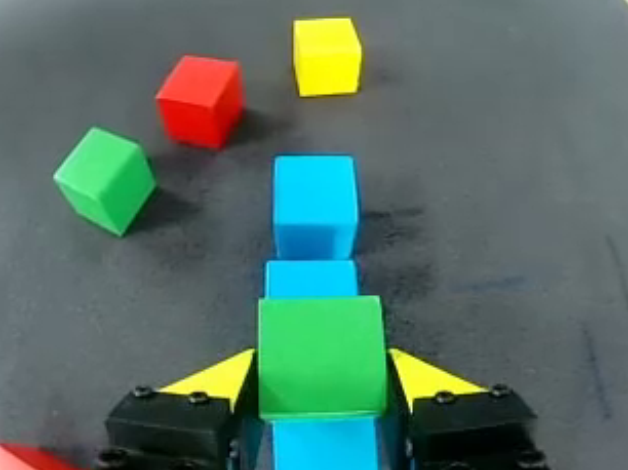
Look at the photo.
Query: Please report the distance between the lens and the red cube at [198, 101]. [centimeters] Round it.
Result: 18 cm.
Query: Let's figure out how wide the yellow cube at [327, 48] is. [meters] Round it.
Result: Just about 0.03 m.
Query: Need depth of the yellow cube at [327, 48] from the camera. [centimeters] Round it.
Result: 20 cm, roughly.
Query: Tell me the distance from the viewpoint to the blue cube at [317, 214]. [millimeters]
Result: About 153 mm from the camera.
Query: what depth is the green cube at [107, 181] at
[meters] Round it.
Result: Estimated at 0.15 m.
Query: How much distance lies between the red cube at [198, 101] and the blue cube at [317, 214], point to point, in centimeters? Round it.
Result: It's about 8 cm.
